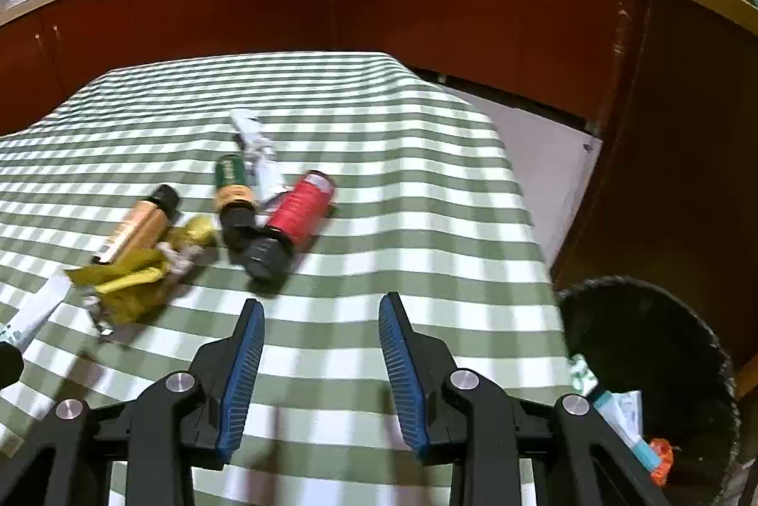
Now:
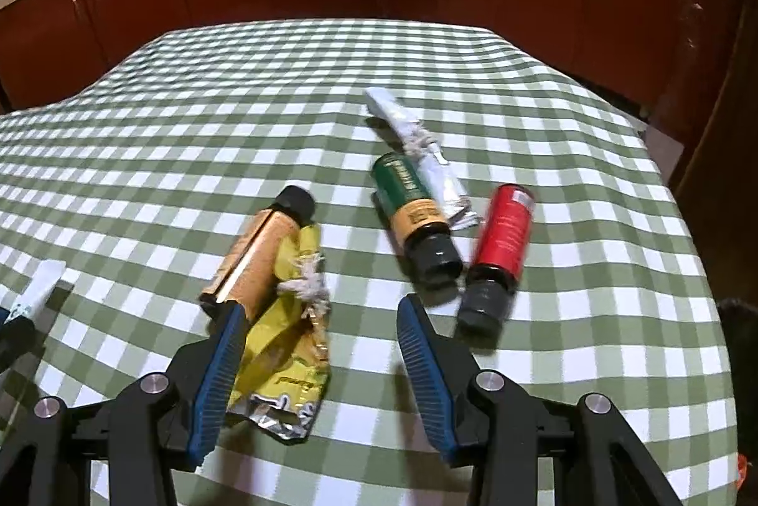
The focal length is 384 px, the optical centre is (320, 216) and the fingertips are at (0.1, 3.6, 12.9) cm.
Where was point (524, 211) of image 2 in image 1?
[314, 189]
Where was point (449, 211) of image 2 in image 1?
[266, 197]
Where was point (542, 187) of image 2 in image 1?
[362, 175]
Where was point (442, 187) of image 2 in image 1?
[265, 180]
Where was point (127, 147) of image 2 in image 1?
[61, 167]
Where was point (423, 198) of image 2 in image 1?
[236, 184]
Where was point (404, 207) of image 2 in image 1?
[220, 190]
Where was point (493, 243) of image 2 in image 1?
[281, 213]
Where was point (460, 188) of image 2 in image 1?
[280, 179]
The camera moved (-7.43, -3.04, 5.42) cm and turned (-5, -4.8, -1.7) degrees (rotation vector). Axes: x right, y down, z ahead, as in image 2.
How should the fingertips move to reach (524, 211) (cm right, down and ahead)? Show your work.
Same point in image 1: (314, 189)
Lens distortion: too large to triangulate
Estimated depth ≈ 15.2 cm
Right of the camera ≈ 9.0 cm
Down from the camera ≈ -0.2 cm
Offset = (right, down, depth) - fingertips = (9.0, -0.2, 15.2) - (0.1, 3.6, 12.9) = (8.9, -3.8, 2.3) cm
Between the fingers? no
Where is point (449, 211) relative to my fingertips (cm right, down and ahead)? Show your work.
Same point in image 1: (266, 197)
Lens distortion: small
Without the rotation = (266, 197) rotated by (5, 4.8, 1.7) degrees = (299, 162)
Shift in x = 299 - 449 = -150 px
Pixels from centre = 299 - 320 = -21 px
Depth = (focal length × move right - pixels from centre × move ahead) / shift = (384 × (-7.43) - (-21) × 5.42) / (-150) = (-2853.12 - (-113.82)) / (-150) = -2739.3 / (-150) = 18.3 cm
Right of the camera ≈ 6.4 cm
Down from the camera ≈ -0.2 cm
Offset = (right, down, depth) - fingertips = (6.4, -0.2, 18.3) - (0.1, 3.6, 12.9) = (6.3, -3.8, 5.4) cm
Between the fingers? no
